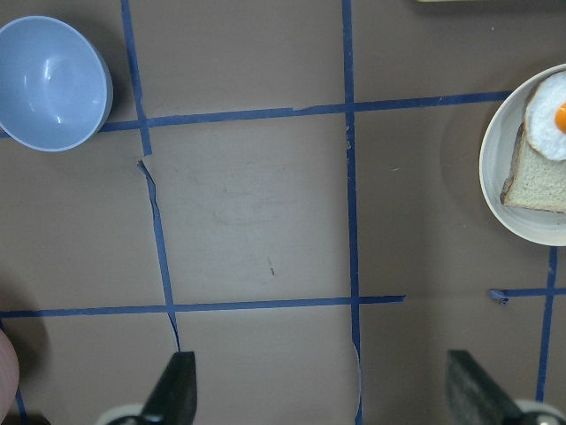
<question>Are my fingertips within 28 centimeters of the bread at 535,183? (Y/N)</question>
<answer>N</answer>
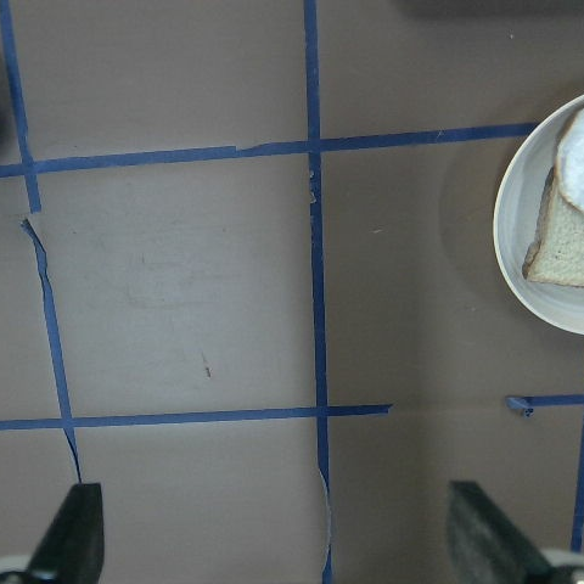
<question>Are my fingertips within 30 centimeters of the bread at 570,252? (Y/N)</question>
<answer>N</answer>
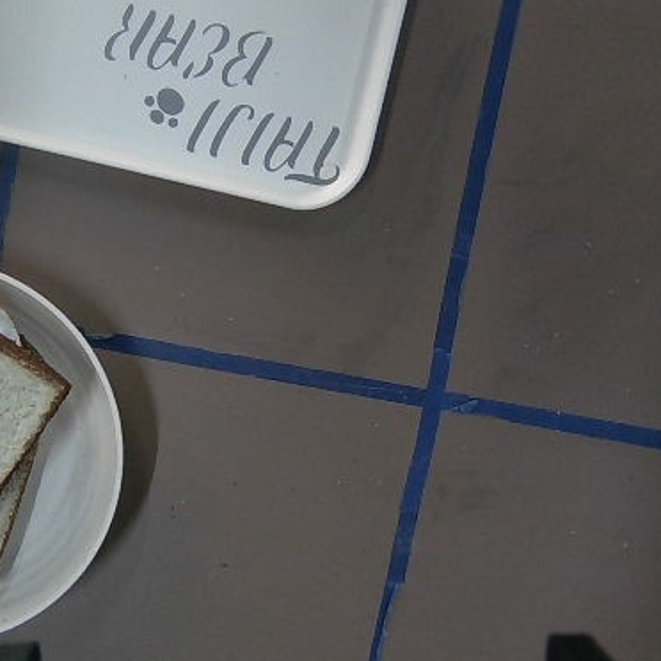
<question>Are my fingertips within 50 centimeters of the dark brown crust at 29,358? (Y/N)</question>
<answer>Y</answer>
